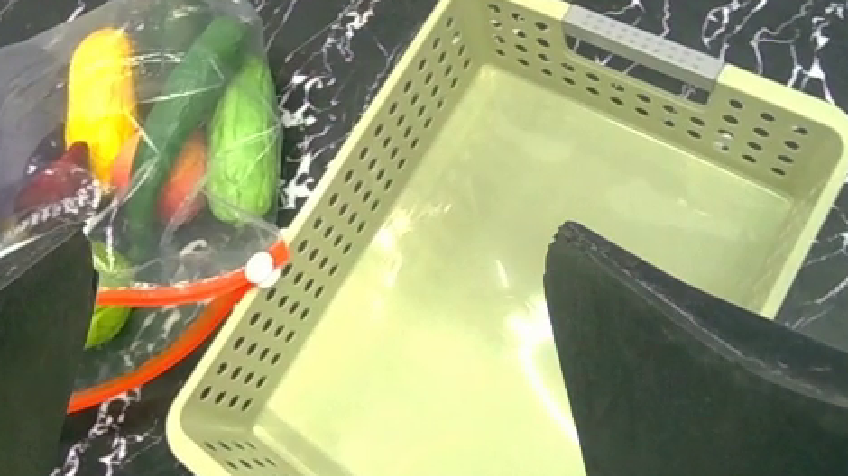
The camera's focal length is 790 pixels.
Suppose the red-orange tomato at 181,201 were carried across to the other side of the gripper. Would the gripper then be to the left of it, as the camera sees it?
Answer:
yes
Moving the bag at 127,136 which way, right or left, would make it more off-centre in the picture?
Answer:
left
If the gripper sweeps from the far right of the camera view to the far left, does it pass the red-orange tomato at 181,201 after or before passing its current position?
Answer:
after
